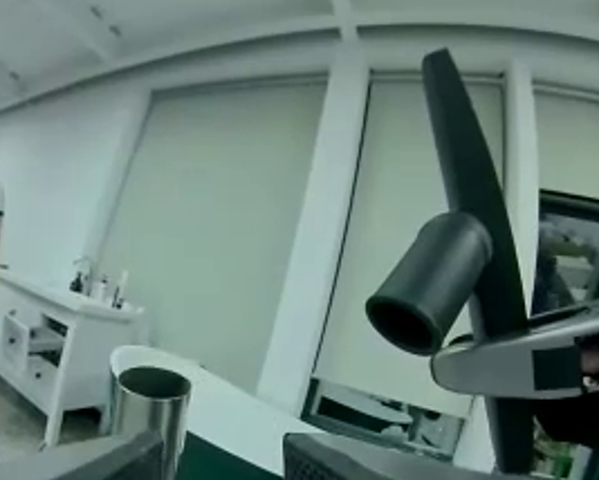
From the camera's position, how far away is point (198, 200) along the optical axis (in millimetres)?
2207

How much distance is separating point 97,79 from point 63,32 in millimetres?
564

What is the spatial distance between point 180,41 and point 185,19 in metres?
0.196

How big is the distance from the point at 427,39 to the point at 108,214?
249.6cm

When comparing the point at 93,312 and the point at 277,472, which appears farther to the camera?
the point at 93,312

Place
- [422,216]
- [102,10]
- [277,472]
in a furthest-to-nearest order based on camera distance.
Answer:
[102,10]
[422,216]
[277,472]

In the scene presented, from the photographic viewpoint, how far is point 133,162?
2.498 metres

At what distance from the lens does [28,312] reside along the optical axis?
151.3 cm

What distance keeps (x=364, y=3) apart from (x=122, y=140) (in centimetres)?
197.9

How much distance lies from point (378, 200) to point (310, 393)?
1.174m

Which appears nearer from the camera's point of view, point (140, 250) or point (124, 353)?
point (124, 353)

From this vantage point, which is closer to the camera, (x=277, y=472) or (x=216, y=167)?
(x=277, y=472)

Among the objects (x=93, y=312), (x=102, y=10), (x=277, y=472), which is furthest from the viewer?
(x=102, y=10)

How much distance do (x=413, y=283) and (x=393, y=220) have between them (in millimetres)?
1753

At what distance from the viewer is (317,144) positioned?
1924mm

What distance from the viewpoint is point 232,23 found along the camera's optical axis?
7.090ft

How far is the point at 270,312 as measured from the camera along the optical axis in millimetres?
1859

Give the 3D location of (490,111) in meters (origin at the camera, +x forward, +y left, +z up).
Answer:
(1.861, -1.109, 0.738)

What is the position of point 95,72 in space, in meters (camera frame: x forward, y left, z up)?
(2.623, 1.809, 1.607)

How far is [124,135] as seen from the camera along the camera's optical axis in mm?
2438

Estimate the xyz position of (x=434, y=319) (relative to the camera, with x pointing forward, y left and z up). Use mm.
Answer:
(136, -55, -32)

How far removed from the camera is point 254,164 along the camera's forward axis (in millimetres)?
2175

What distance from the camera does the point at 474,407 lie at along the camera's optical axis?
145.0 centimetres
